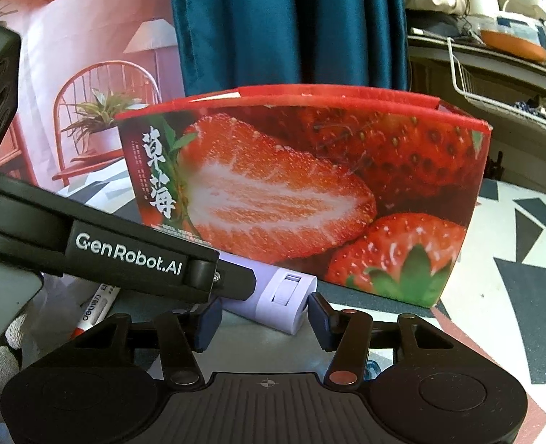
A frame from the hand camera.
### Where in the image do you see any box, and how far from the camera (in inches)? Answer "null" if you can't see it.
(x=313, y=185), 6 inches

### What's the camera's distance to point (x=115, y=117)? Round it. Answer in a sentence.
Relative to the camera, point (x=115, y=117) sits at a depth of 9 inches.

### Tell me the distance from the camera to point (x=92, y=154). Round it. Answer in a sentence.
The camera depth at point (x=92, y=154) is 31 inches.

